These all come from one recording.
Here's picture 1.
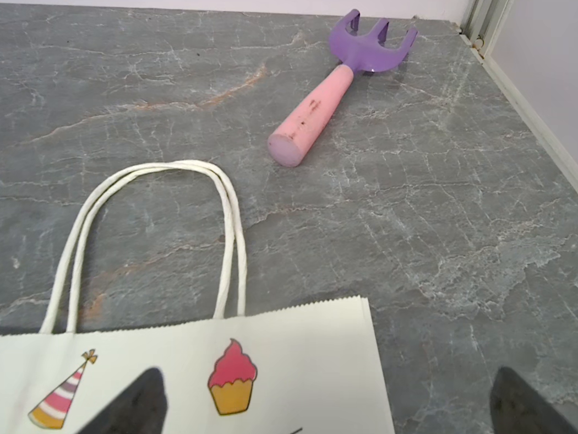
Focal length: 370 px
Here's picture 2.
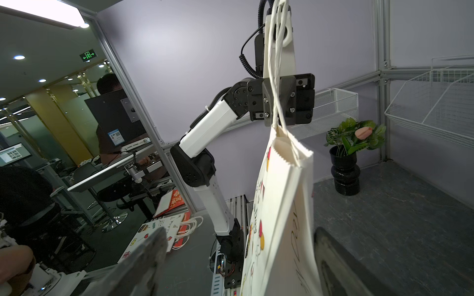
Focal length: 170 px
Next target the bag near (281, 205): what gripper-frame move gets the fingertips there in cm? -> right 1.9, up 3.0 and back 0.6
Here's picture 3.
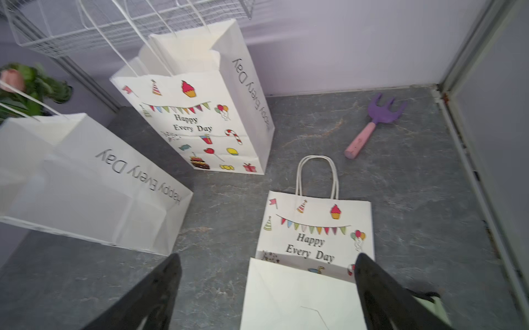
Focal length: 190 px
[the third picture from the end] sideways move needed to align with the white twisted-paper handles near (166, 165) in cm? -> left 10.5
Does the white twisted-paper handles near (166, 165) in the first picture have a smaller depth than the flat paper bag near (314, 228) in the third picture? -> Yes.
